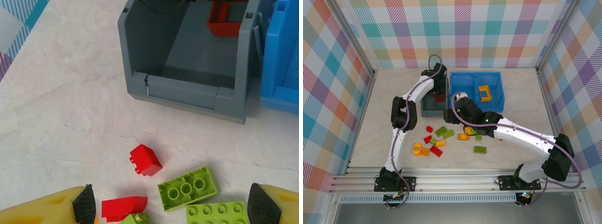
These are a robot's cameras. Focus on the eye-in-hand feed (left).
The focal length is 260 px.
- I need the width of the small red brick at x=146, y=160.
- Approx. 29 mm
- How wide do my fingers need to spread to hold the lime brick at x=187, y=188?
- Approx. 31 mm
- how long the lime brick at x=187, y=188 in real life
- Approx. 64 mm
